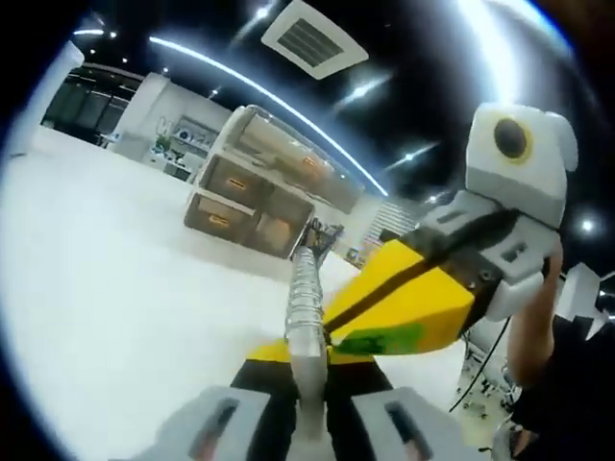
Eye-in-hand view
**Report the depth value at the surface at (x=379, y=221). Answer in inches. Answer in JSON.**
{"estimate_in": 188.4}

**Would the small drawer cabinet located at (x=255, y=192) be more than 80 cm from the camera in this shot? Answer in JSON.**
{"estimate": false}

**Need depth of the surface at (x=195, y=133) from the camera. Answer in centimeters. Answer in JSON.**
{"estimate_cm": 370.2}

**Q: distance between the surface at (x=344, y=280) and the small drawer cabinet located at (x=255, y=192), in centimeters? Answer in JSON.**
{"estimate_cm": 36.0}

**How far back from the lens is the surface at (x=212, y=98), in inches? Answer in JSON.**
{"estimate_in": 140.3}

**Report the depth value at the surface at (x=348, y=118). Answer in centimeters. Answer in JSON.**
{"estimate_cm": 287.8}

